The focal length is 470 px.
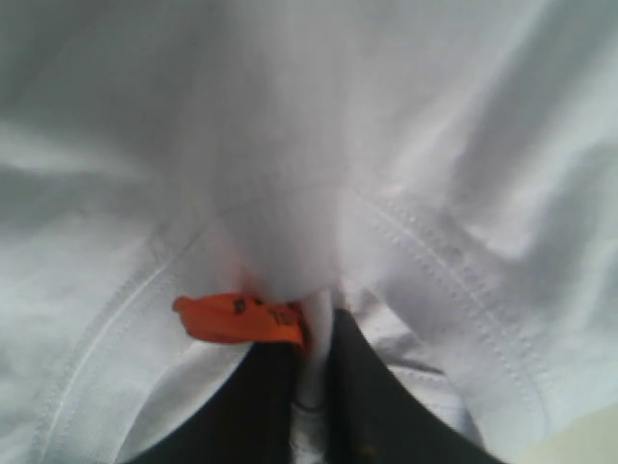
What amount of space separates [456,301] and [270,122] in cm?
6.2

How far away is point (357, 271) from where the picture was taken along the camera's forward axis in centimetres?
11.3

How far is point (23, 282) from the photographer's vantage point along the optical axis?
0.111m

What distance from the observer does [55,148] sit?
0.104 metres

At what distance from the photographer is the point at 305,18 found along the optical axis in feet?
0.326

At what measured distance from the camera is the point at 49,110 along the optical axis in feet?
0.335

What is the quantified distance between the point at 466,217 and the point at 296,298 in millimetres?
45

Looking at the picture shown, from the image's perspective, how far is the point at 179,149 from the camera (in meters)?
0.108

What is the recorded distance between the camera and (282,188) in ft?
0.356

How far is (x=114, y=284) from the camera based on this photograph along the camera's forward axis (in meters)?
0.114

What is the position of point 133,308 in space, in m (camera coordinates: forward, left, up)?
(0.115, 0.042, -0.023)

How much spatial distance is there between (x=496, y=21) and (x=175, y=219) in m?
0.084

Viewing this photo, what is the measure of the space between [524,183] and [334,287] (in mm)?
52

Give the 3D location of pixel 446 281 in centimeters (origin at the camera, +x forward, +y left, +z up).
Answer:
(11.6, -3.4, -1.7)
